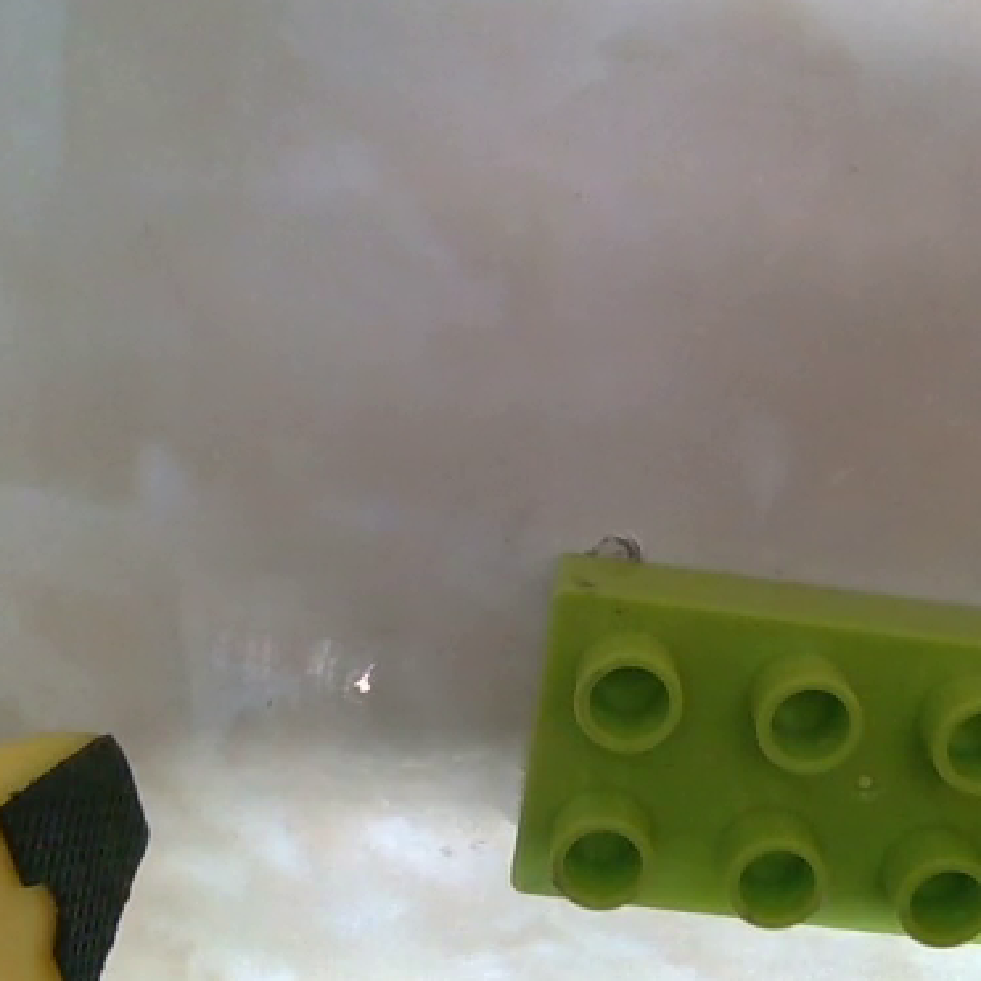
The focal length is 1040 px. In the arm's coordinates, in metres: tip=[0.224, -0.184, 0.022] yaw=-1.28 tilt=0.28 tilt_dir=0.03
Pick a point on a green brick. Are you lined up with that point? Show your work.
Green brick: at (865, 762)
Spot straight below the gripper: (643, 783)
Gap right in the picture ~ 0.021 m
Gap up in the picture ~ 0.001 m
Picture right, in the arm's axes = (cos(yaw), sin(yaw)) = (cos(-1.28), sin(-1.28)) = (0.287, -0.958)
Picture up, in the arm's axes = (-sin(yaw), cos(yaw)) = (0.958, 0.287)
Move = gap right * picture right + gap up * picture up = 0.021 * (0.287, -0.958) + 0.001 * (0.958, 0.287) = (0.007, -0.020) m
Goal = tip + move = (0.224, -0.184) + (0.007, -0.020) = (0.231, -0.204) m
Distance to move = sqrt(0.007**2 + (-0.020)**2) = 0.021 m
Lined up (within 0.02 m)? 0.021 >= 0.02, so no
